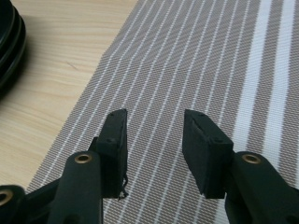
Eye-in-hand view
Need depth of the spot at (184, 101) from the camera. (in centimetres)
~19.1 centimeters
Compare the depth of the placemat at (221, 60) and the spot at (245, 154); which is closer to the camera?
the spot at (245, 154)
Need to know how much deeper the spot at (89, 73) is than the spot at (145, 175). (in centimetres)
~6.5 centimeters
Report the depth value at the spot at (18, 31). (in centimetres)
~22.6 centimeters
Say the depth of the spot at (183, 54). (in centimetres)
~21.8 centimeters
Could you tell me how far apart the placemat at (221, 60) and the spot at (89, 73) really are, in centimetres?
~14.1 centimeters
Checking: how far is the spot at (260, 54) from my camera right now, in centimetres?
~20.4 centimeters
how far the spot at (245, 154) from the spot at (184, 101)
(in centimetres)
~12.0 centimeters
